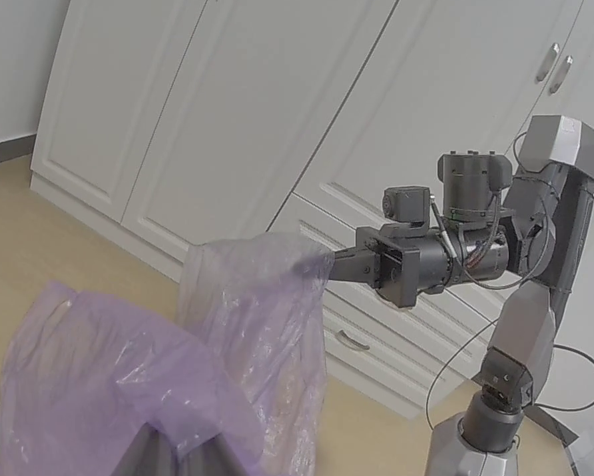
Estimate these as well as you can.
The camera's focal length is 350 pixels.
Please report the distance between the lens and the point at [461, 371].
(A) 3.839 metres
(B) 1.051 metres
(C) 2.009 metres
(B)
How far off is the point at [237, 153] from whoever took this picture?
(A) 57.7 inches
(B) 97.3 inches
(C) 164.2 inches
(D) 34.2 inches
(D)
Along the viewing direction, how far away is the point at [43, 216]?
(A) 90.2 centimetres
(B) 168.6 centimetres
(A)
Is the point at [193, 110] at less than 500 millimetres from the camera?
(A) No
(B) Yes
(A)
